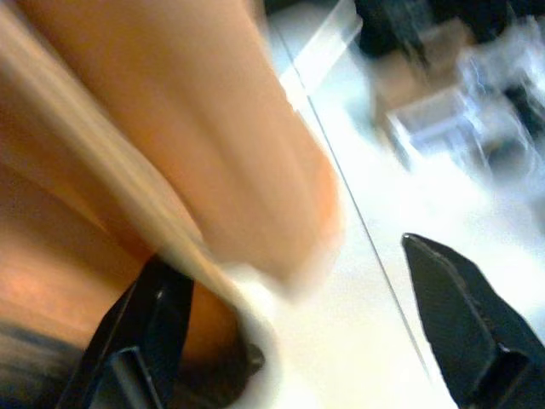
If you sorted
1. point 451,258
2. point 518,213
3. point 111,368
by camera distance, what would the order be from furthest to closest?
point 518,213, point 451,258, point 111,368

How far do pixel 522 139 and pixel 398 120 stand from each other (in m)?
0.303

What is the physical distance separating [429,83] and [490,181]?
299mm

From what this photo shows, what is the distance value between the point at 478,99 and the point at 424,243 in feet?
3.397

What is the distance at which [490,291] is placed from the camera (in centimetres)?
7.9

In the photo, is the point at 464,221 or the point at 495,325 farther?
the point at 464,221

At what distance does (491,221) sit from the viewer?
82.7cm

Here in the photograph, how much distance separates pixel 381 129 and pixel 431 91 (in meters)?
0.163

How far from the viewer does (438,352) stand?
3.54 inches

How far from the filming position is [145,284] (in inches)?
3.23

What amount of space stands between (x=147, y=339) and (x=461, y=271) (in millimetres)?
75

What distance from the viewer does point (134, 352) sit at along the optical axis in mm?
68

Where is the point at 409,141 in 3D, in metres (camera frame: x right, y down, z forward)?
(0.368, -0.160, 0.925)

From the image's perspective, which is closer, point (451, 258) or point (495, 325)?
point (495, 325)

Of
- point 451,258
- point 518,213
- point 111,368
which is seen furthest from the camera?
point 518,213

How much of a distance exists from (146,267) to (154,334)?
0.017 metres

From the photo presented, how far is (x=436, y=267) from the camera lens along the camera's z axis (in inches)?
3.62

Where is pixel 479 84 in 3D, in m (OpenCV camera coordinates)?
(0.583, -0.325, 0.964)

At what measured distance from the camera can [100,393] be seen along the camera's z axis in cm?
6.3

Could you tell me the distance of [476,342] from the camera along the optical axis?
73 millimetres

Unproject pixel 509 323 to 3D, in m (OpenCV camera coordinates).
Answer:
(0.049, 0.025, 0.071)

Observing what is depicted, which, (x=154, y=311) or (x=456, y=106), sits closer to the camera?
(x=154, y=311)

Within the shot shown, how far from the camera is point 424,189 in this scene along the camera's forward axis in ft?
2.962
